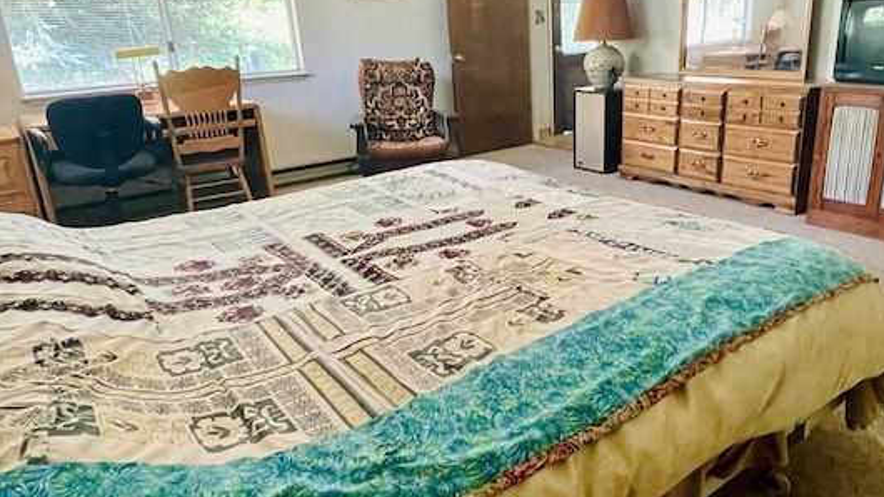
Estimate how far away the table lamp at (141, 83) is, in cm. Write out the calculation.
Opposite edges: (143, 46), (143, 99)
True size ≈ 34.9 cm
Size in the image = 99 − 46 = 53 px
Focal length ≈ 620 px
Depth = focal length × true size / size in the image = 620 × 34.9 / 53 = 408.3 cm
